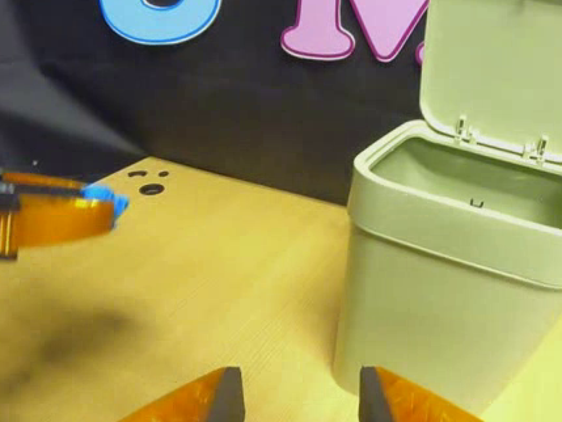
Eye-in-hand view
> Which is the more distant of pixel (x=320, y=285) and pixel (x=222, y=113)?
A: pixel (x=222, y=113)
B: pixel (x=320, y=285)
A
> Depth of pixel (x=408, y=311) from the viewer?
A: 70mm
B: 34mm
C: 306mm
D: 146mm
C
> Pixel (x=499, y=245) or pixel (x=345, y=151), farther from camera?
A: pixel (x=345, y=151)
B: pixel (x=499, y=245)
A
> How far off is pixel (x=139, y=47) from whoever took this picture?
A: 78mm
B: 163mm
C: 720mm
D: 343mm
C
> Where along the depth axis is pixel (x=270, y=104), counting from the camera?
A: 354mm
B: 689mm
B
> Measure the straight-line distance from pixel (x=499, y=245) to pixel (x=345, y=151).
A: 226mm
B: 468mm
B
